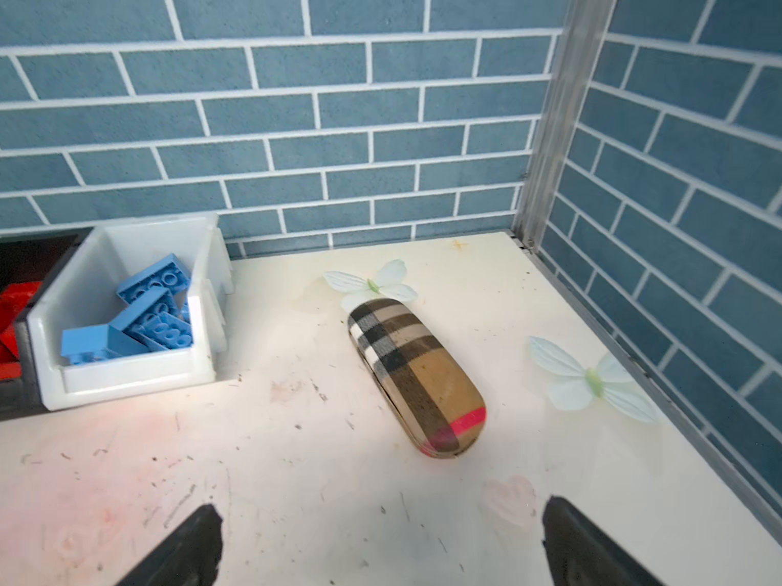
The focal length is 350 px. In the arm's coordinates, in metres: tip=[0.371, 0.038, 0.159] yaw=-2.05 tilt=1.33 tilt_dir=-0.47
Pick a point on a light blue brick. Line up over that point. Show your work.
Light blue brick: pixel (421, 60)
Spot straight below the gripper: below the image
Offset right in the image ≈ 0.053 m
Offset up in the image ≈ 0.429 m
Image right, in the arm's axes = (cos(yaw), sin(yaw)) = (cos(-2.05), sin(-2.05)) = (-0.461, -0.887)
Image up, in the arm's axes = (-sin(yaw), cos(yaw)) = (0.887, -0.461)
Move = offset right * image right + offset up * image up = 0.053 * (-0.461, -0.887) + 0.429 * (0.887, -0.461) = (0.356, -0.245) m
New position = tip + move = (0.371, 0.038) + (0.356, -0.245) = (0.727, -0.207) m
Length of the move = sqrt(0.356^2 + (-0.245)^2) = 0.432 m
Lined up already (within 0.02 m)? 0.432 >= 0.02, so no
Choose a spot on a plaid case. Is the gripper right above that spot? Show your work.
Plaid case: pixel (435, 399)
Spot straight below the gripper: below the image
Offset right in the image ≈ 0.041 m
Offset up in the image ≈ 0.121 m
Image right, in the arm's axes = (cos(yaw), sin(yaw)) = (cos(-2.05), sin(-2.05)) = (-0.461, -0.887)
Image up, in the arm's axes = (-sin(yaw), cos(yaw)) = (0.887, -0.461)
Move = offset right * image right + offset up * image up = 0.041 * (-0.461, -0.887) + 0.121 * (0.887, -0.461) = (0.088, -0.092) m
New position = tip + move = (0.371, 0.038) + (0.088, -0.092) = (0.459, -0.054) m
Length of the move = sqrt(0.088^2 + (-0.092)^2) = 0.127 m
Lined up (within 0.02 m)? 0.127 >= 0.02, so no
